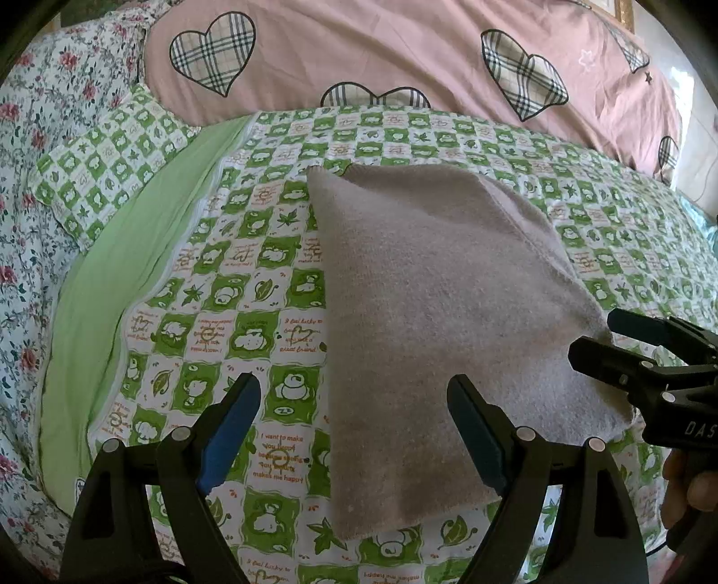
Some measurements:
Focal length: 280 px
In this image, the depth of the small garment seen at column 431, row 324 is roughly 154mm.
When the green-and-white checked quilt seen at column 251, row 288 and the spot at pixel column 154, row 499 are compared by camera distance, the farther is the green-and-white checked quilt seen at column 251, row 288.
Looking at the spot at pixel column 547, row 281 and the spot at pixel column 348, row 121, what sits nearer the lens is the spot at pixel column 547, row 281.
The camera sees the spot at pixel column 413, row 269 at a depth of 172mm.
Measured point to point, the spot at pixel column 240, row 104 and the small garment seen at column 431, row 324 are 585mm apart.
